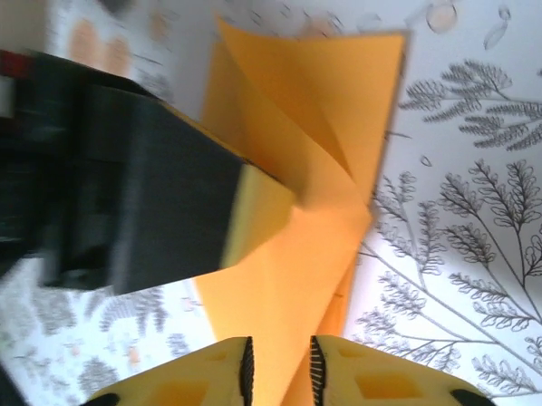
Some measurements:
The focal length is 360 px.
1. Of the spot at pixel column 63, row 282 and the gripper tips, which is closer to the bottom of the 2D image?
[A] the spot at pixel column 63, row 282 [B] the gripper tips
[B] the gripper tips
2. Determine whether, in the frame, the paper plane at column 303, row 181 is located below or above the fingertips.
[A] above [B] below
[A] above
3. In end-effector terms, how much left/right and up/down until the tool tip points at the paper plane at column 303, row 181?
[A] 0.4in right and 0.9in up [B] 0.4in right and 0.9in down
[A] 0.4in right and 0.9in up
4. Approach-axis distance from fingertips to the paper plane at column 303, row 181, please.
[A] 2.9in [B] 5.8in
[A] 2.9in
